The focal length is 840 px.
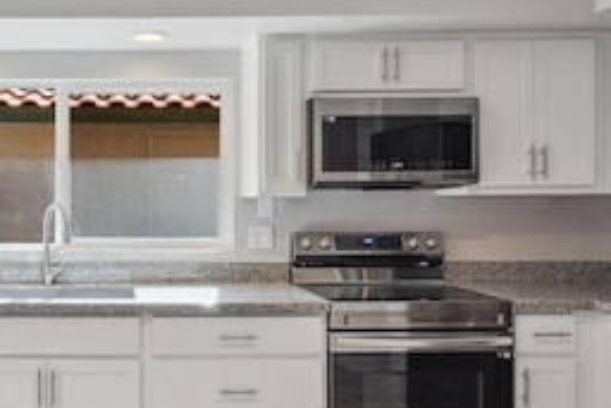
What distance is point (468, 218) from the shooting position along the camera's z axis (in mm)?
4197

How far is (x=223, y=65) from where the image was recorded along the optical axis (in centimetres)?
405

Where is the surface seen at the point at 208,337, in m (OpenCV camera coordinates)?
(-0.40, 0.54, 3.35)

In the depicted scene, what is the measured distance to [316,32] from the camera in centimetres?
367

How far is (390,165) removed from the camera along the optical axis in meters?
3.70

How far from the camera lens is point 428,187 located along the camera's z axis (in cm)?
386

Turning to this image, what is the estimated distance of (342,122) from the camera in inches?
145

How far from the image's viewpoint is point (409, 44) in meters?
3.77

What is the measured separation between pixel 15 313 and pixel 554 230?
8.43ft

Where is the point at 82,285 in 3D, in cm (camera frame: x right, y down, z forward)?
(-106, 38, 384)

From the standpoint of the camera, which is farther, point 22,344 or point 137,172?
point 137,172

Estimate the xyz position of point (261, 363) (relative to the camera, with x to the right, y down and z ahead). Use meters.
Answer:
(-0.19, 0.64, 3.38)

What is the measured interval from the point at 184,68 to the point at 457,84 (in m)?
1.26

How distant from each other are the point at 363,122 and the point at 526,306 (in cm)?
100

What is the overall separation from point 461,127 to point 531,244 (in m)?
0.82

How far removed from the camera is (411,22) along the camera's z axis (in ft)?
11.8

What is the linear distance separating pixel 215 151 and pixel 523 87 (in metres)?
1.43

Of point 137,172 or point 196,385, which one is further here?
point 137,172

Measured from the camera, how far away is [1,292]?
3606 mm

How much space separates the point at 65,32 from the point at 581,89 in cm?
225
